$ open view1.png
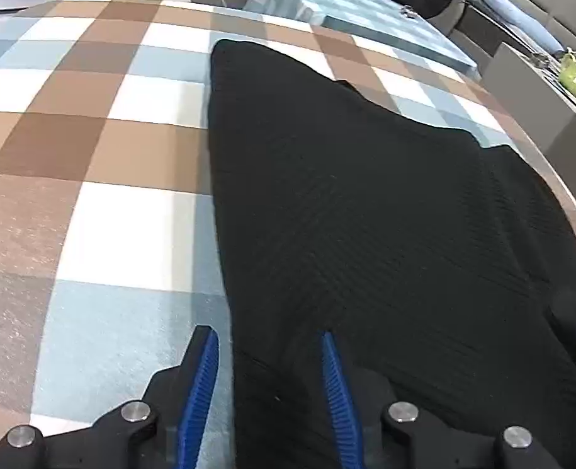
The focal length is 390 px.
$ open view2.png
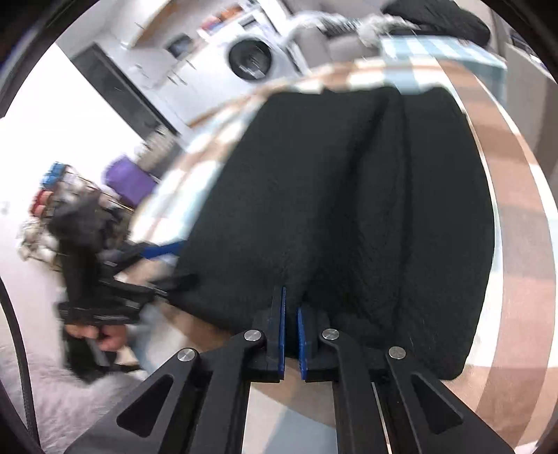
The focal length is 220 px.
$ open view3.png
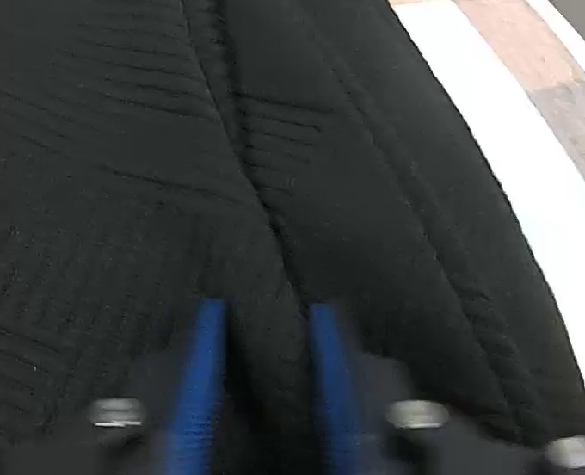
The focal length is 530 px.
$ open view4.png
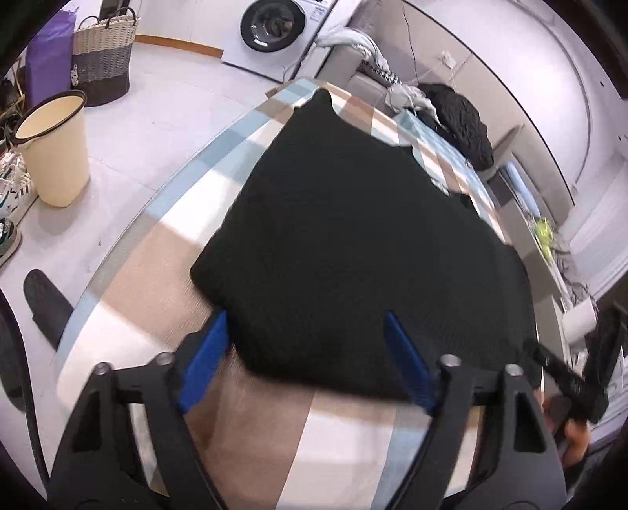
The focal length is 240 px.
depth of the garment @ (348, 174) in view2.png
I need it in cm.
It's 16.5 cm away.
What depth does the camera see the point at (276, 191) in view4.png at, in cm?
It's about 16.9 cm away.
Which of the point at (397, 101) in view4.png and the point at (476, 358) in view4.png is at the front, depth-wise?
the point at (476, 358) in view4.png
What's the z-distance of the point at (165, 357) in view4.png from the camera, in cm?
Estimated at 6.9 cm.
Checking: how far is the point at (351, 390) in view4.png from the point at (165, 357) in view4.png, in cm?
~10.4 cm
